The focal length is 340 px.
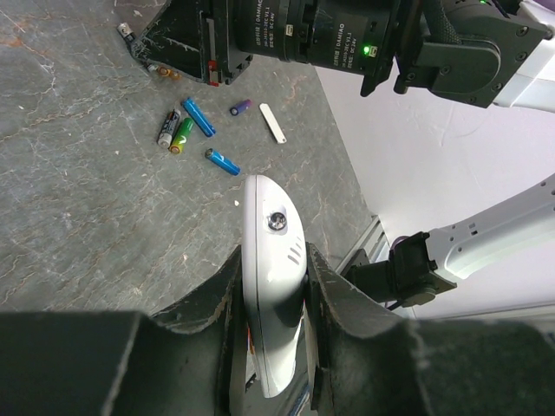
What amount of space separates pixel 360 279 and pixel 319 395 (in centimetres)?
44.8

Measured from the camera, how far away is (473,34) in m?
0.206

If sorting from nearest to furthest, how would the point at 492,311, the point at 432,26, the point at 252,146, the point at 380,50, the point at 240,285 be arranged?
1. the point at 240,285
2. the point at 432,26
3. the point at 380,50
4. the point at 252,146
5. the point at 492,311

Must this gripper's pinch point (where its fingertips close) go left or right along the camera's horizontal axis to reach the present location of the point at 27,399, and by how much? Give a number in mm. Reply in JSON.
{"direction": "left", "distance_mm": 19}

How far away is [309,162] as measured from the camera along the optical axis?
562 mm

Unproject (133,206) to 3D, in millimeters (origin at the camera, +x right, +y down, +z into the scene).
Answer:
(-111, -2, 253)

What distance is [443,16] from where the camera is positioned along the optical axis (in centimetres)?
20.1

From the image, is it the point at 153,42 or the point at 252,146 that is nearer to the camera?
the point at 153,42

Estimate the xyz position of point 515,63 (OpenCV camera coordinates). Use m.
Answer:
(0.151, -0.094, 0.218)

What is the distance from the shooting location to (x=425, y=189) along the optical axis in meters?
0.758

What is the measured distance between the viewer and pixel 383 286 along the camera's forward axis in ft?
1.636

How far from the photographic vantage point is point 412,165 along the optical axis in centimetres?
75.5

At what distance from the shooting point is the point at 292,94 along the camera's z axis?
0.590 meters

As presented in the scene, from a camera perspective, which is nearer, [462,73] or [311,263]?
[311,263]

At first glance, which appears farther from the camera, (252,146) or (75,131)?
(252,146)

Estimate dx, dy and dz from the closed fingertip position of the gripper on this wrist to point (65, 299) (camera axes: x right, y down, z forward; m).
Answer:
(-0.124, 0.033, 0.046)

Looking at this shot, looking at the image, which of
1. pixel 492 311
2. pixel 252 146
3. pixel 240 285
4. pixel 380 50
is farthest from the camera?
pixel 492 311

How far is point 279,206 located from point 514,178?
0.755 metres

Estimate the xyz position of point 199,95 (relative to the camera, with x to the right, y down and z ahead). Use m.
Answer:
(-0.089, -0.121, 0.362)

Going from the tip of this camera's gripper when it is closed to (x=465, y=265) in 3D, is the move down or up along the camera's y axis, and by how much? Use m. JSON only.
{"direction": "down", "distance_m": 0.052}

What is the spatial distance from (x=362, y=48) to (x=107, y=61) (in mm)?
199

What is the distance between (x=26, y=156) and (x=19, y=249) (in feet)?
0.184

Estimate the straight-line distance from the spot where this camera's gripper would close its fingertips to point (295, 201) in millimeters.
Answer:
332

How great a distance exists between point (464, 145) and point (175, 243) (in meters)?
0.655

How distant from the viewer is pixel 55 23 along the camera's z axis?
0.792 feet

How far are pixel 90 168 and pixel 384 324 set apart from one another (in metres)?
0.228

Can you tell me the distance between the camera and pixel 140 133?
0.913ft
